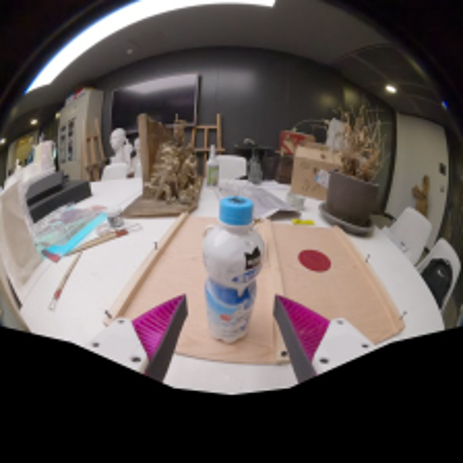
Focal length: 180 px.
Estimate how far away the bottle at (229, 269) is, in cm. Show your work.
Physical size ≈ 4.8 cm
Edges: (207, 269), (259, 269)
Size in the image = 259 - 207 = 52 px
Depth = focal length * physical size / size in the image = 180 * 4.8 / 52 = 16.6 cm
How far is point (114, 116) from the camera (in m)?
1.938
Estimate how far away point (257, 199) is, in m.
0.773
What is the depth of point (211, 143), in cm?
232.8
